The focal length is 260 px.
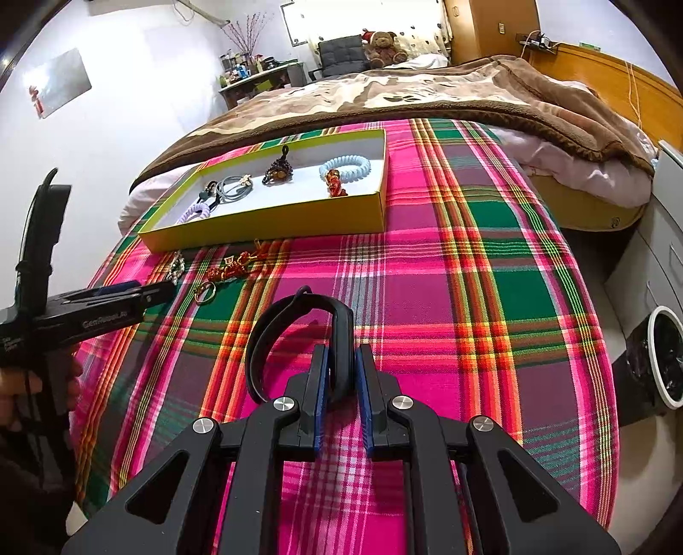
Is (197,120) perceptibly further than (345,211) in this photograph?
Yes

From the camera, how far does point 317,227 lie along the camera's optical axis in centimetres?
19.3

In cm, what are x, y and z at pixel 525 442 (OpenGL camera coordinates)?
(8.5, -7.1, -8.2)

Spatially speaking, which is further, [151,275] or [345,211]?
[151,275]

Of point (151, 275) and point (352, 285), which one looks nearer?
point (352, 285)

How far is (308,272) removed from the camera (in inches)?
7.07

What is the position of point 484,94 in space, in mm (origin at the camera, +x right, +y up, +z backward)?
(580, 771, -718)

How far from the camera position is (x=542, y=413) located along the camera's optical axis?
0.087m

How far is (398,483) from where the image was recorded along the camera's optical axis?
0.088 meters

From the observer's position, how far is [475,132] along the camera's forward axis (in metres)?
0.278

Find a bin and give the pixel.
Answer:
(668, 358)

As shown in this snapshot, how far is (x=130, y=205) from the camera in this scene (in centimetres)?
62.3

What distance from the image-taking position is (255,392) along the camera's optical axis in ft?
0.392

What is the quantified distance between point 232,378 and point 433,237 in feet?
0.522

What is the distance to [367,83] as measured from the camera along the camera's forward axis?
3.269 ft

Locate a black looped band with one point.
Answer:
(344, 328)

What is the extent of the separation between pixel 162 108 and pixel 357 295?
2118 millimetres

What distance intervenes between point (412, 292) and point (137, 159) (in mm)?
1850

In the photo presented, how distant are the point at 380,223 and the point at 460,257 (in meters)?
0.061
